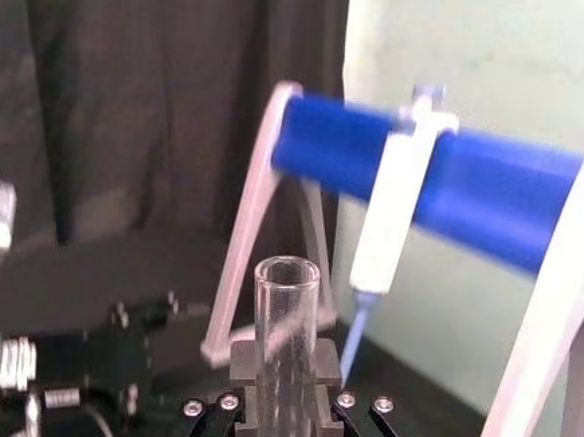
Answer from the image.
The actual distance between the spot at pixel (410, 26) and the spot at pixel (534, 99) is close to 221 mm.
The distance from the spot at pixel (403, 329) to the spot at pixel (207, 239) is 403 mm.
The estimated distance from the spot at pixel (524, 172) to the spot at pixel (267, 122) is 243 mm.
